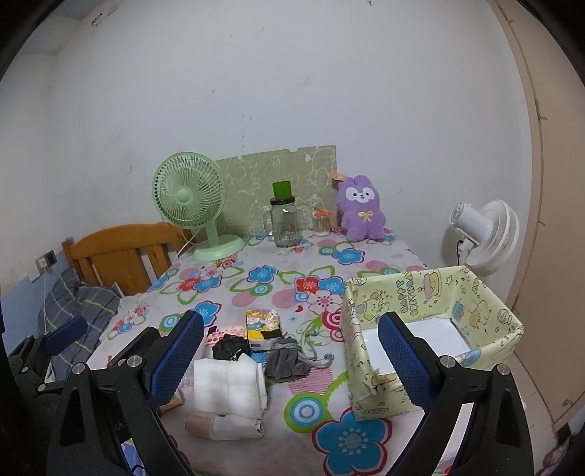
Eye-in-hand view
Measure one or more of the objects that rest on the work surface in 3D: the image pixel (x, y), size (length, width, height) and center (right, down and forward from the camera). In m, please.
- white folded cloth: [238, 388], [0.088, 0.057, 0.055], [-0.073, 0.176, 0.211] m

